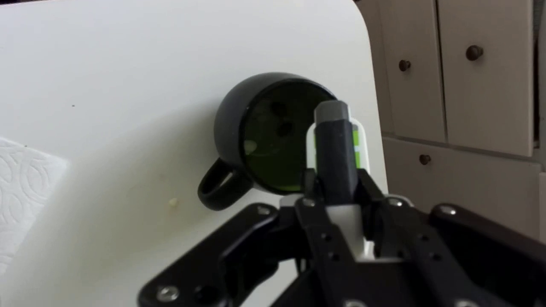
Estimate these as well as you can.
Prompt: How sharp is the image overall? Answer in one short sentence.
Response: The image is somewhat soft and slightly blurry.

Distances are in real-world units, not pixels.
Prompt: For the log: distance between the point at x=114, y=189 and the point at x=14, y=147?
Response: About 3.3 in.

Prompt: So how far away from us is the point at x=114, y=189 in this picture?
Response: About 11.7 in.

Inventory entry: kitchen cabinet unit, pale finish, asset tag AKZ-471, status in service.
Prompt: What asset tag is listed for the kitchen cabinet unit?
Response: The listed asset tag is AKZ-471.

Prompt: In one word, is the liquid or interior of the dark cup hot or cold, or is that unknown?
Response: Unknown

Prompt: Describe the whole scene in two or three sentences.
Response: A dark mug sits on a white tabletop, seen from above, with part of a white embossed sheet at the left edge. A black gripper reaches in from the bottom of the view, with a white and green item partly hidden behind it. Pale cabinet doors with dark round knobs are visible on the right.

